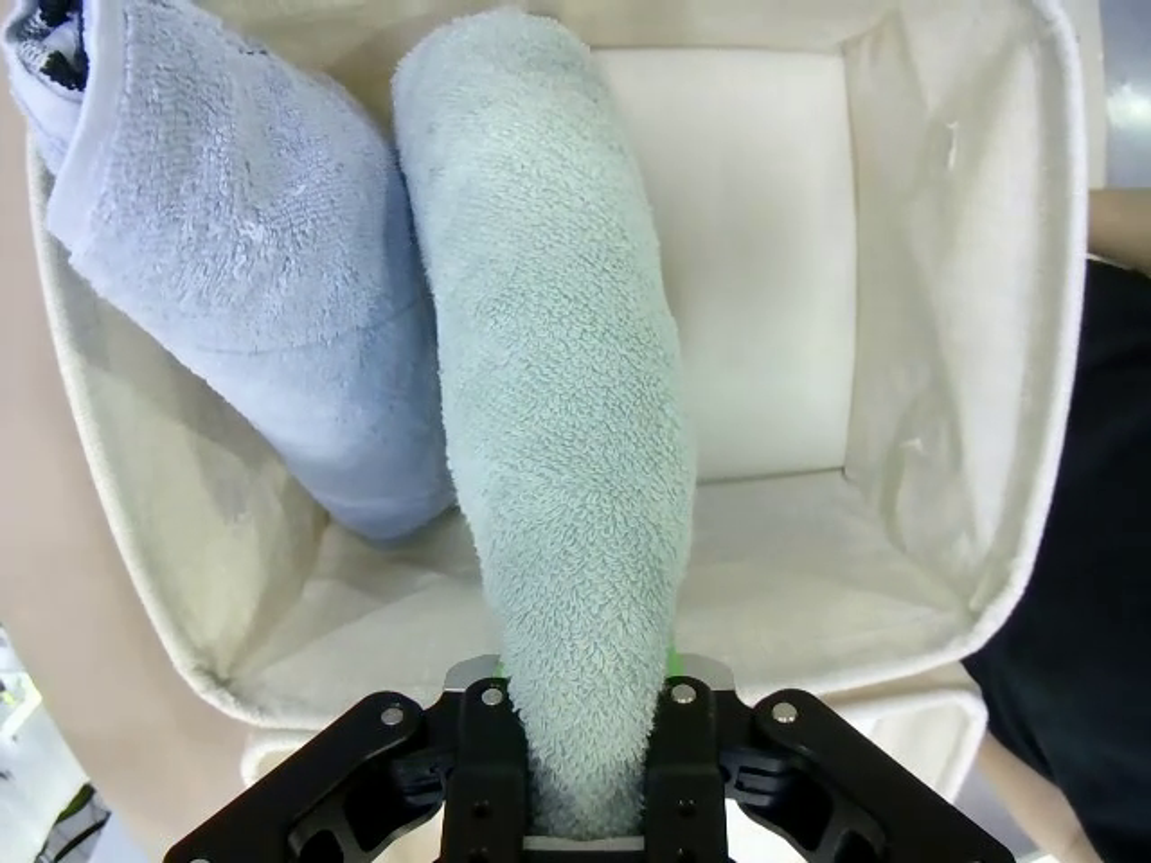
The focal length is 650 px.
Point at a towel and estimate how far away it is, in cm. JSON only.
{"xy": [569, 448], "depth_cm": 11.4}
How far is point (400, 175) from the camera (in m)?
0.183
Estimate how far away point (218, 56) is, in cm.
10.3
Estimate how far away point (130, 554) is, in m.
0.161
